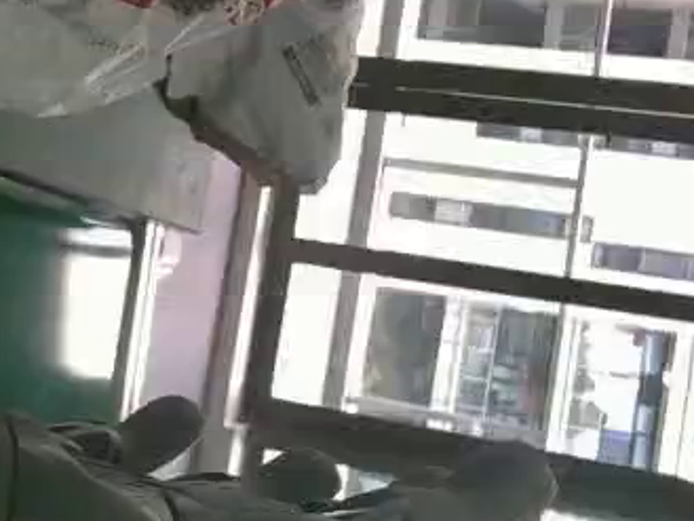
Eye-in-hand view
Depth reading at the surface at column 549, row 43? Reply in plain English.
Roughly 3.27 meters from the viewpoint.
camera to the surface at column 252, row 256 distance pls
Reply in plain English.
Its depth is about 3.14 meters.
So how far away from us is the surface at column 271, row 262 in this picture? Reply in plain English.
3.27 meters, roughly.
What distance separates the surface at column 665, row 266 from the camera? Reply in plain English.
It's roughly 3.10 meters from the lens.
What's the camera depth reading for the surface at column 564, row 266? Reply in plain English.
Roughly 3.18 meters.
